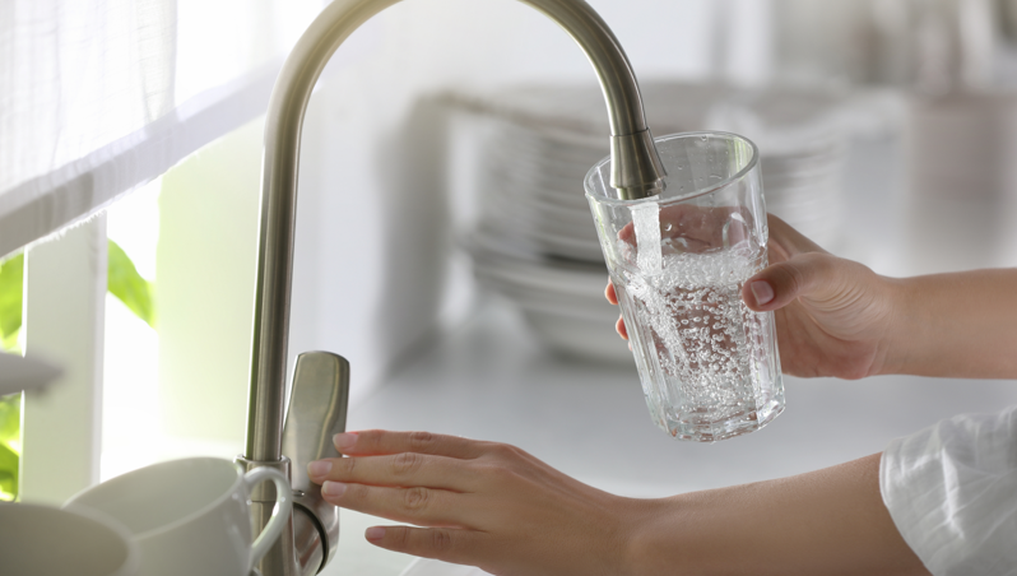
The width across the faucet handle lever at pixel (316,444) works out to 1 in.
The picture puts the clear glass tumbler at pixel (695,286) at a depth of 27 in.
The distance between the lens and the faucet handle lever at pixel (316,444) is 29 in.
Taking its longest dimension, the clear glass tumbler at pixel (695,286) measures about 5 in.
Measured across, the clear glass tumbler at pixel (695,286) comes to 3 in.
Measured along its longest side, the faucet handle lever at pixel (316,444) is about 4 in.
